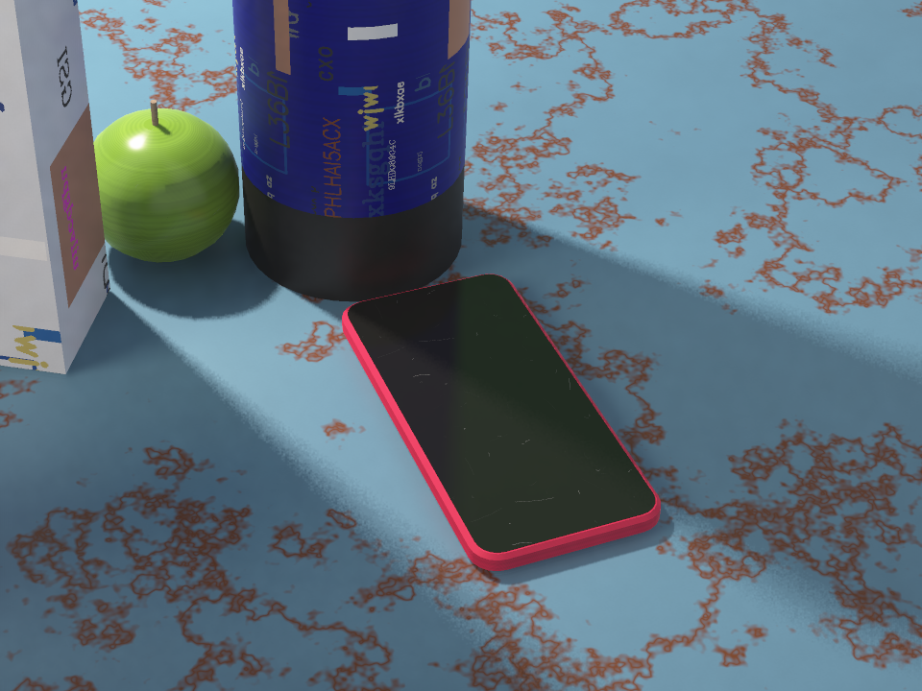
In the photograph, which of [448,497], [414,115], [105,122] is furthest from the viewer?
[105,122]

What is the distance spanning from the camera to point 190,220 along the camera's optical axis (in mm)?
703

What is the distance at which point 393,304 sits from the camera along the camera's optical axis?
2.311 feet

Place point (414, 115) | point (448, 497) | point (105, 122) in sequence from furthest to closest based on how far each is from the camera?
point (105, 122), point (414, 115), point (448, 497)

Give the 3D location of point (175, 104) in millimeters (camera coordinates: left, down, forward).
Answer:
(127, -108, 824)

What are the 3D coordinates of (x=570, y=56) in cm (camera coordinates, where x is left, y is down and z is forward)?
(-5.2, -13.6, 86.7)

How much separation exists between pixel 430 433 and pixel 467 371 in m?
0.036

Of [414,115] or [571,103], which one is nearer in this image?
[414,115]

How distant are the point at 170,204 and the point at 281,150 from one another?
0.050m

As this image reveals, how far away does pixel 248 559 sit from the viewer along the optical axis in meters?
0.611

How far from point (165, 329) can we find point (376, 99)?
123mm

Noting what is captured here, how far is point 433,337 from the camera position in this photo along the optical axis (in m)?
0.690

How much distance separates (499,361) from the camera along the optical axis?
2.233 ft

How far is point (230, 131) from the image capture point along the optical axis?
0.809 metres

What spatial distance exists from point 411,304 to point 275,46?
0.113 metres

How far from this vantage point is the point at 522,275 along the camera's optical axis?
735mm

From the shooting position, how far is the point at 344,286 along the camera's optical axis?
0.714m

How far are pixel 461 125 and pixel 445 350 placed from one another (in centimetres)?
8.8

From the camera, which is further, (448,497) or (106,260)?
(106,260)

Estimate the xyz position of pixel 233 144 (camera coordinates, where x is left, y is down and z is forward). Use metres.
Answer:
(0.098, -0.087, 0.801)

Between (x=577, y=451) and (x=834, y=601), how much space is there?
0.334ft

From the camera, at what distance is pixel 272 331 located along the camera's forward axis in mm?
703

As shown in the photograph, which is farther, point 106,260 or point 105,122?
point 105,122
